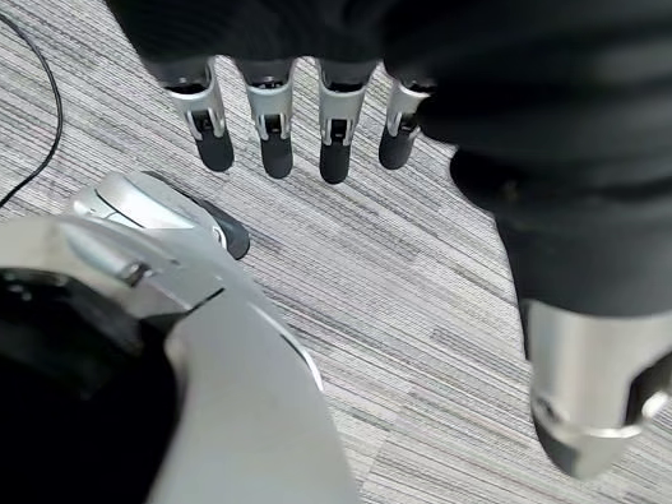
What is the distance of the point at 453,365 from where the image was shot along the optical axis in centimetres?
76.6

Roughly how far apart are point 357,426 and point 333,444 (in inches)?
25.69

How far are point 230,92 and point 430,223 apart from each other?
1.319ft

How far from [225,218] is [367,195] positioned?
0.24 meters

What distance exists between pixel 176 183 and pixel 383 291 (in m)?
0.39

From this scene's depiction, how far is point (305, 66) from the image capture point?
0.64m

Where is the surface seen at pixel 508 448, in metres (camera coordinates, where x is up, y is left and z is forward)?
(-0.407, -0.355, 0.817)

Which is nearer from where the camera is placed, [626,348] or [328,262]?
[626,348]

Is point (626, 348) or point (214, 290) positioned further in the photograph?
point (214, 290)

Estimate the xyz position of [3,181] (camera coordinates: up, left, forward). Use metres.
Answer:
(0.091, 0.431, 0.515)

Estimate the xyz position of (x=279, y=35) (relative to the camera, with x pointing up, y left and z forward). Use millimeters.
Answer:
(39, 10, 72)

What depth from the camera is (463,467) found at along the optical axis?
0.80m

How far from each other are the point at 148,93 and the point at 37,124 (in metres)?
0.14

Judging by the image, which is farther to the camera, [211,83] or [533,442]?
[533,442]

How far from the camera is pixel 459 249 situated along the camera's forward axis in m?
0.74

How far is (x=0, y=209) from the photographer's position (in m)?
0.52

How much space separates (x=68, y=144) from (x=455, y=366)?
0.73 m

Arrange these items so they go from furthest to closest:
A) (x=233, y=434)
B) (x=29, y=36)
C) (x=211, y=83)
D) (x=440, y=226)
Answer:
(x=440, y=226)
(x=29, y=36)
(x=211, y=83)
(x=233, y=434)

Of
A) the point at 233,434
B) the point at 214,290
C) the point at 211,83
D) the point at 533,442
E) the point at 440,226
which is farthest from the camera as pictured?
the point at 533,442

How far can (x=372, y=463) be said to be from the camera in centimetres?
74.8

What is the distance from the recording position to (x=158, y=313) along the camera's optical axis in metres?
0.14

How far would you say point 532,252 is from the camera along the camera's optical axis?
0.06 meters

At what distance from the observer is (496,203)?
0.06 meters
